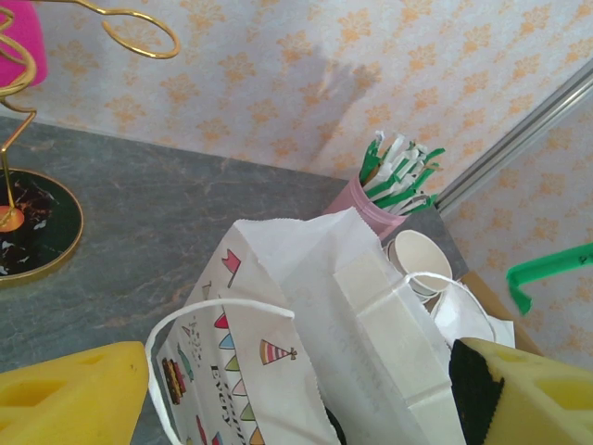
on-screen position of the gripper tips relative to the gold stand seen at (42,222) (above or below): below
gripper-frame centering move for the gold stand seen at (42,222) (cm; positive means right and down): (-30.0, 11.2)
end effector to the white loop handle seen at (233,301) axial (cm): 10.9
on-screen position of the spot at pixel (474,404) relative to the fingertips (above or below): below
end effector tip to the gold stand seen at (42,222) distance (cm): 44.5
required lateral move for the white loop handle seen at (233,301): left
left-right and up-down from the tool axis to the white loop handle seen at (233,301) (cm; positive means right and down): (-3.8, 6.8)
